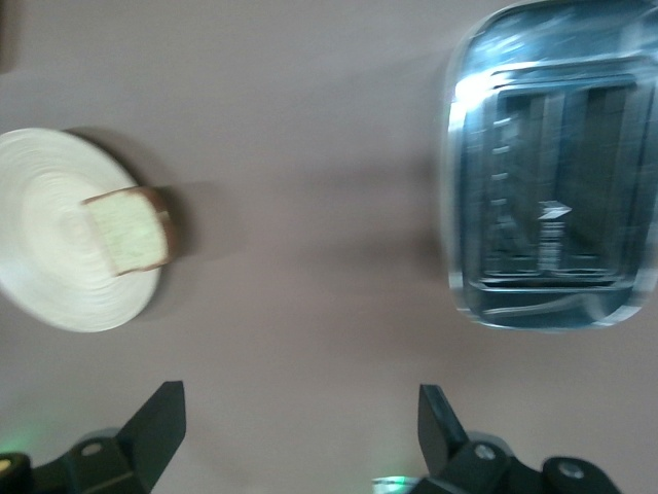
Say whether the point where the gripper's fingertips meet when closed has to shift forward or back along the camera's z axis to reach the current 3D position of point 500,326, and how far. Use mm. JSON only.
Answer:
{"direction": "forward", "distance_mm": 174}

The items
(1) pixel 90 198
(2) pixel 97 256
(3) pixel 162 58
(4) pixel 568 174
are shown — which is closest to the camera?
(4) pixel 568 174

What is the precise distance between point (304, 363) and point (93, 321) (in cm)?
34.3

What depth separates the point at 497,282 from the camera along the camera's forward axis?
326 mm

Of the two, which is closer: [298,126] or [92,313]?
[298,126]

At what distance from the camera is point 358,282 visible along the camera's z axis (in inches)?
21.55

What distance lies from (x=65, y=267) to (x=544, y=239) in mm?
668

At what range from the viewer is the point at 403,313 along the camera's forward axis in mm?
550

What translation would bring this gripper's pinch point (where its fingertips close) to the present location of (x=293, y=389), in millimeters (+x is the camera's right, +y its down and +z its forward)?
(-49, 163, 464)

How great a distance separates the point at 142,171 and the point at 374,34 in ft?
1.175

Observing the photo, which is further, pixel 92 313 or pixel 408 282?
pixel 92 313

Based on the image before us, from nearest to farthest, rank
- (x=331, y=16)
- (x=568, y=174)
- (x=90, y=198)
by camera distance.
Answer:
(x=568, y=174)
(x=331, y=16)
(x=90, y=198)

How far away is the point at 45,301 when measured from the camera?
632 millimetres

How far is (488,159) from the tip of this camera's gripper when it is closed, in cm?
22.5

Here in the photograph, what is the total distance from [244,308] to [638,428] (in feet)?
1.894

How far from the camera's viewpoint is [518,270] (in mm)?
323

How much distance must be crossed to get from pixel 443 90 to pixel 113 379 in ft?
2.293

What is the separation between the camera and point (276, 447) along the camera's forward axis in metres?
0.676

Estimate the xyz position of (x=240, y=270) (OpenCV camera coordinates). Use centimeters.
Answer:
(-13.3, 3.1, 57.7)

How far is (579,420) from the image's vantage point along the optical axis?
1.820ft

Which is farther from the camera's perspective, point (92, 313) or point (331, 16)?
point (92, 313)

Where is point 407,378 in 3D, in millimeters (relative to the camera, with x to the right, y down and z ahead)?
(111, 190, 583)

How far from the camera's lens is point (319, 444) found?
0.655 meters

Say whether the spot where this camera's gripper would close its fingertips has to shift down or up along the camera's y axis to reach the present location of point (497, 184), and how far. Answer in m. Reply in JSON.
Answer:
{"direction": "up", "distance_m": 0.109}

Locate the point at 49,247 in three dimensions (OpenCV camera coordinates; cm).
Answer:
(-44.3, -0.2, 61.9)

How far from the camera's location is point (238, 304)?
1.953 ft

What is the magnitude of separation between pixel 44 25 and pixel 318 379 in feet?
2.005
